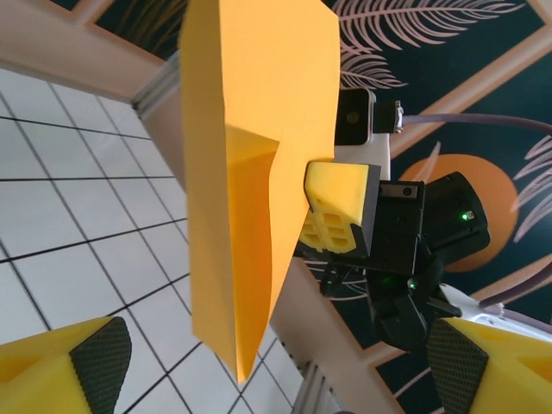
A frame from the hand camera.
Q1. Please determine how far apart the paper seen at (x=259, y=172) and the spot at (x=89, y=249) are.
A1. It's about 39.8 centimeters.

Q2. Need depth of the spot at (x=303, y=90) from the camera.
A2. 15.9 centimeters.

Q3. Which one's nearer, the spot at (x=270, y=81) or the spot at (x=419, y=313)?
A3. It's the spot at (x=270, y=81).

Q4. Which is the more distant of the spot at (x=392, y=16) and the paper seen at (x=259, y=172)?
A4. The farther one is the spot at (x=392, y=16).

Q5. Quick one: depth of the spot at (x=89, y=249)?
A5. The camera is 44.2 centimeters from the spot at (x=89, y=249).

